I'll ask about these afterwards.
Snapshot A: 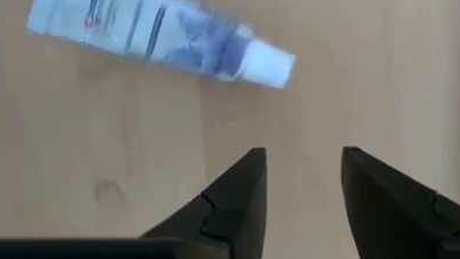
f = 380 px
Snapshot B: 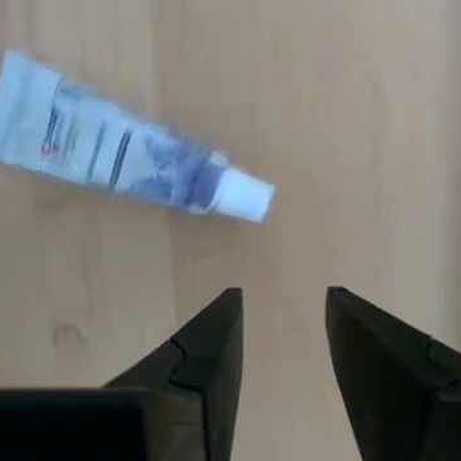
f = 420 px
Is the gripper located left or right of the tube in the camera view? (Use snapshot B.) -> Right.
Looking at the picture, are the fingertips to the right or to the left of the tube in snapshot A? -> Right.
